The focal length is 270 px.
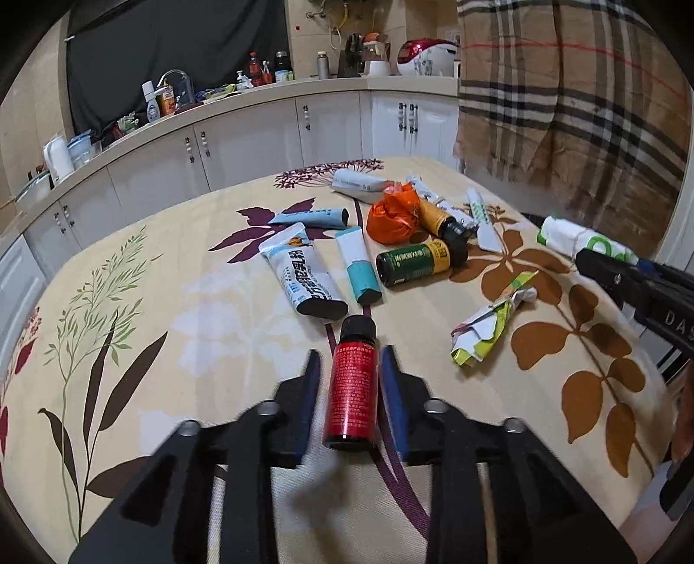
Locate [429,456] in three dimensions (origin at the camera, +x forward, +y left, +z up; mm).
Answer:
(64, -23, -48)

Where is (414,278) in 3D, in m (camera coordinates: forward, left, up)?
(0.188, -0.046, 0.009)

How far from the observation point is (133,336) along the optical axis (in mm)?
163

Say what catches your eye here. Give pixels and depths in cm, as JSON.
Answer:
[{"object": "red bottle", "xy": [351, 386], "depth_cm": 11.1}]

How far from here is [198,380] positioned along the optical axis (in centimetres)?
13.9

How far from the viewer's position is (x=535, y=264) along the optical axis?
0.647 feet

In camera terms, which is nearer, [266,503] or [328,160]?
[266,503]

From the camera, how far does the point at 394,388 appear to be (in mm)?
92

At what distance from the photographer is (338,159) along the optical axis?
1.159 m

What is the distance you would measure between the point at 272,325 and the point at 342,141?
1.179 meters

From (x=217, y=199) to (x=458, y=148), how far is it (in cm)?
64.8

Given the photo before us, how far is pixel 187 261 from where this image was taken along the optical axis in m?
0.231

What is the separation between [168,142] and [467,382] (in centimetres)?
121.4

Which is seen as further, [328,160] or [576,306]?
[328,160]

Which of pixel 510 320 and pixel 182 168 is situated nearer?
pixel 510 320

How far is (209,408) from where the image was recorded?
0.126 metres

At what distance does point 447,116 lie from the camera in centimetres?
66.5

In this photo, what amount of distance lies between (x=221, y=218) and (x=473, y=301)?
11.38 inches
